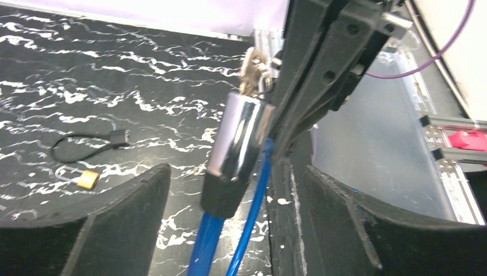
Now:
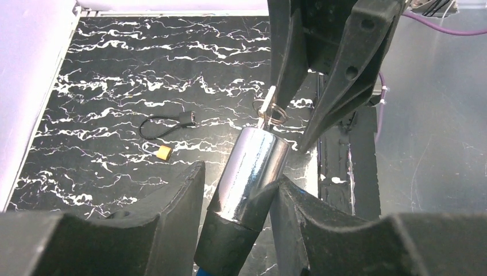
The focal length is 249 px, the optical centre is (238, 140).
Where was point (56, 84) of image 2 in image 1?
out of view
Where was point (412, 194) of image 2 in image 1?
hidden
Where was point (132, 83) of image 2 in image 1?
[42, 92]
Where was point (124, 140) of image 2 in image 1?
[27, 165]
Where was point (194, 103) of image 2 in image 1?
[127, 121]
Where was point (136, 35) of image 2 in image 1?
[48, 35]
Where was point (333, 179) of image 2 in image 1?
[280, 201]
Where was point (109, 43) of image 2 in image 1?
[6, 39]
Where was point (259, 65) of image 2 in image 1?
[201, 84]
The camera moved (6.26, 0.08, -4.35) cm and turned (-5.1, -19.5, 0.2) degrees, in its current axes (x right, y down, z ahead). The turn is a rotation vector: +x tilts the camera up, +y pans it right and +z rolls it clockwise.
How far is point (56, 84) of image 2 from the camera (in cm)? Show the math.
Match in image 1: out of view, so can't triangulate
Depth by eye ≈ 67.5 cm
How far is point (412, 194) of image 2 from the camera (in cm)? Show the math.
Match in image 1: hidden, so can't triangulate
Depth by eye ≈ 50.3 cm
